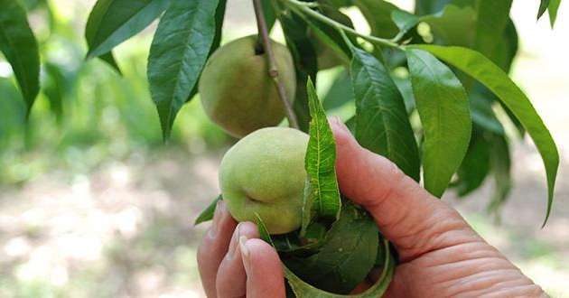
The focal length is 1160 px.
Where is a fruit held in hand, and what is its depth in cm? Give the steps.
Location: (266, 178)
Edges: (268, 231), (271, 127)
Apparent span = √((271 - 268)² + (231 - 127)²) = 104 px
Actual span ≈ 4.5 cm
Depth = focal length × actual span / apparent span = 1160 × 4.5 / 104 = 50.2 cm
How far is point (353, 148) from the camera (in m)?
0.529
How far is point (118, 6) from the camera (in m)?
0.567
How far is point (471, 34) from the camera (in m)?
0.607
